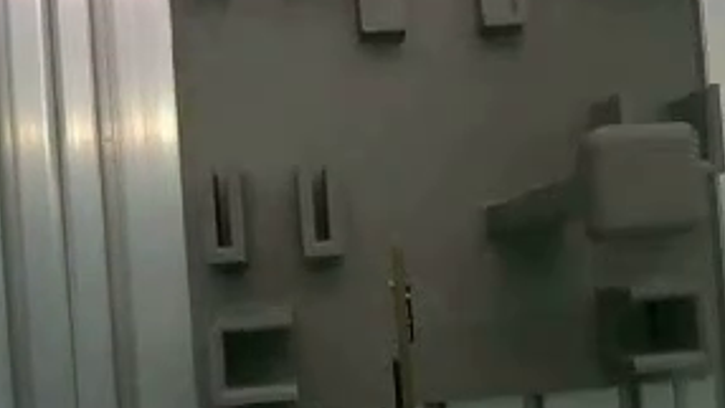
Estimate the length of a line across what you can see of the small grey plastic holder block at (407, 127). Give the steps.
Actual size ≈ 20.0 cm
Opposite edges: (181, 142), (715, 108)
Apparent size = √((715 - 181)² + (142 - 108)²) = 535 px
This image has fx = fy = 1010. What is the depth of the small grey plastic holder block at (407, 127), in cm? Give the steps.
Distance = focal length × actual size / apparent size = 1010 × 20.0 / 535 = 37.8 cm
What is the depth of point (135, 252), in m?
0.391
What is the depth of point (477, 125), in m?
0.396
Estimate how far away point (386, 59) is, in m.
0.394
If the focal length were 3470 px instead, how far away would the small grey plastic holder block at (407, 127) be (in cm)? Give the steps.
Distance = focal length × actual size / apparent size = 3470 × 20.0 / 535 = 129.7 cm
